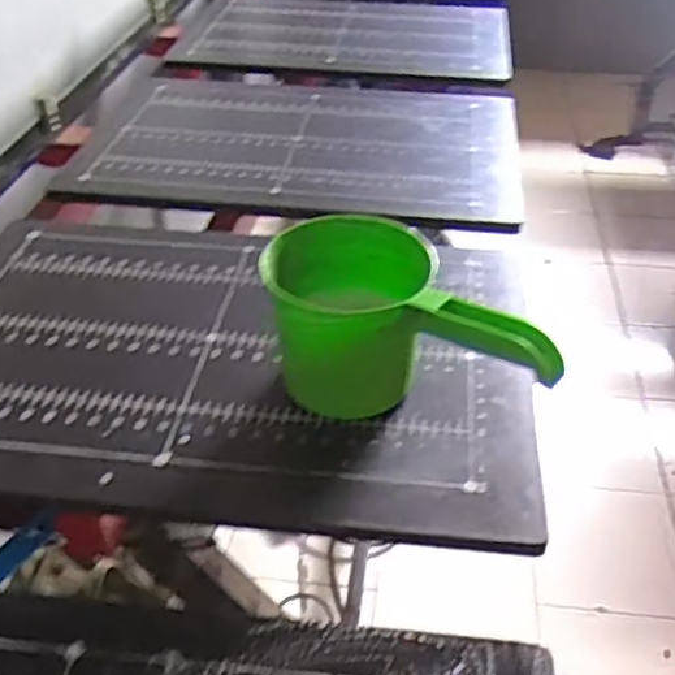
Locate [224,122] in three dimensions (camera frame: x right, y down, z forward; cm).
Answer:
(-17.0, -32.4, 122.3)

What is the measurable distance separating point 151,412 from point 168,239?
0.994 ft

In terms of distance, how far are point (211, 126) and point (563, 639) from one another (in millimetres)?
1120

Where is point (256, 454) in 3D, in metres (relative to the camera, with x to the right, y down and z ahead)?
(-0.066, 0.096, 0.679)

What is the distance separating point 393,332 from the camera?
2.129 ft

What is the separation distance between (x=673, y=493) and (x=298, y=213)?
128.3 centimetres

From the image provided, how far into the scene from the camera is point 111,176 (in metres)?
1.101

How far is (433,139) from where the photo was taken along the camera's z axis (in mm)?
1186

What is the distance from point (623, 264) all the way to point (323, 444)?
217.2 cm

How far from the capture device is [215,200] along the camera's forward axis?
1.036 metres

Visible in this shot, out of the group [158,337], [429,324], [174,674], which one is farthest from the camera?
[158,337]

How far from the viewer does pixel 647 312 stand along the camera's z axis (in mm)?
2685

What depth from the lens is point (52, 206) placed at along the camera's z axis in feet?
3.381

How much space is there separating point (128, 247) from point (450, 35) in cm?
90.2

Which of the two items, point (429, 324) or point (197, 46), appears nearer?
point (429, 324)

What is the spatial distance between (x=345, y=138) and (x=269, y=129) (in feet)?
0.375

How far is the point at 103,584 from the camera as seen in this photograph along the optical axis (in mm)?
793

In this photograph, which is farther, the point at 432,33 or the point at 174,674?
the point at 432,33

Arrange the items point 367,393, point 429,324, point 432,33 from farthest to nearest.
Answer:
point 432,33
point 367,393
point 429,324

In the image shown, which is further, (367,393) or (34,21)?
(34,21)

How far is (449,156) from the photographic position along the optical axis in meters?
1.147

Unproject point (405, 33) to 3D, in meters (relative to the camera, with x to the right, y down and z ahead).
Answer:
(0.133, -0.602, 1.583)

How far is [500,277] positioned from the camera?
0.893 metres
